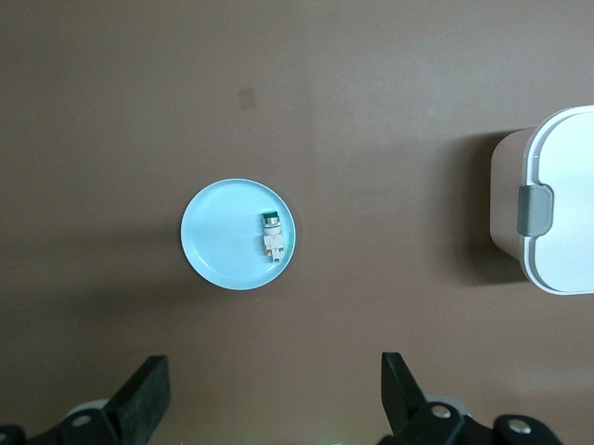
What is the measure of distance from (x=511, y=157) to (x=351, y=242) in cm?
26.4

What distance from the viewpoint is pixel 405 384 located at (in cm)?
12.1

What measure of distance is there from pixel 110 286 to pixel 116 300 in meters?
0.028

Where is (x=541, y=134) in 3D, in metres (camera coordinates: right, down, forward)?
(0.292, -0.111, 0.430)

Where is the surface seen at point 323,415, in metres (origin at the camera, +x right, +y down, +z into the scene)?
(0.044, 0.355, 0.670)

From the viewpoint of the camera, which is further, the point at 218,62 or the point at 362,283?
the point at 362,283

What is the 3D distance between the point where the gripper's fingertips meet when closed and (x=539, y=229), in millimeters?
423

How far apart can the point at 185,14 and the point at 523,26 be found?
51.0 centimetres

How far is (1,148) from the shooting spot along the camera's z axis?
0.564 meters

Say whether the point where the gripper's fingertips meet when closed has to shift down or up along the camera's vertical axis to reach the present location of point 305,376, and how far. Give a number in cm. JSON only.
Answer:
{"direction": "down", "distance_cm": 21.1}

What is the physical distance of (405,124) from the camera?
56.7 centimetres

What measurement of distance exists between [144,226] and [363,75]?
0.426 m

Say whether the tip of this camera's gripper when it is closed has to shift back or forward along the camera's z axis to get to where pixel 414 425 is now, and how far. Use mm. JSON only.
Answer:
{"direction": "back", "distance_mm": 64}

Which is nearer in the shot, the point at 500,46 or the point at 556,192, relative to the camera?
the point at 556,192

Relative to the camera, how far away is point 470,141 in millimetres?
573

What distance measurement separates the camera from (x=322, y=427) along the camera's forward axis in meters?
0.675

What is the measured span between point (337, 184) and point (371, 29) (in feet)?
0.780

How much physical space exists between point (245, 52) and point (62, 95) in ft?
0.953

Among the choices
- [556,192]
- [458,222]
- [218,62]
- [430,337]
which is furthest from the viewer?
[430,337]

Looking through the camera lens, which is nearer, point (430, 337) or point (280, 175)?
point (280, 175)

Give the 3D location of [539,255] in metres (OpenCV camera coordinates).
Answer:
(0.305, 0.037, 0.454)

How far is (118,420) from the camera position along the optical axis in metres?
0.112

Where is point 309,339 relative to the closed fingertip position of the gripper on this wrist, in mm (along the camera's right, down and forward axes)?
(27, 139, 474)

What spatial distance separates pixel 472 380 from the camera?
2.161ft

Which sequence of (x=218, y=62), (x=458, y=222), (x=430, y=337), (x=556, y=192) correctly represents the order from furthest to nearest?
(x=430, y=337) → (x=458, y=222) → (x=218, y=62) → (x=556, y=192)

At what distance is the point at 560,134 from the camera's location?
42.5 cm

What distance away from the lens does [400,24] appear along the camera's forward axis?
1.760 ft
